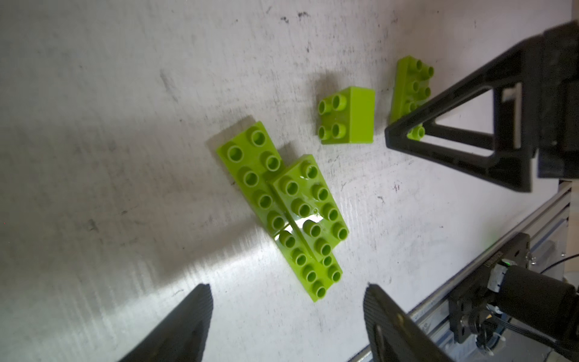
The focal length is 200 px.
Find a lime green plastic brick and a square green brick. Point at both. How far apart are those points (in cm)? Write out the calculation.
Lime green plastic brick: pixel (346, 109), depth ≈ 12.2 cm
Square green brick: pixel (300, 186), depth ≈ 12.6 cm
Difference in the image plane ≈ 5.2 cm
Depth difference = 12.6 − 12.2 = 0.4 cm
Total distance = √(difference in the image plane² + depth difference²) = √(5.2² + 0.4²) = 5.2 cm
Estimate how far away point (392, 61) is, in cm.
16.9
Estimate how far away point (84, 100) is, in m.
0.10
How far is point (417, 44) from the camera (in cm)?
17.9
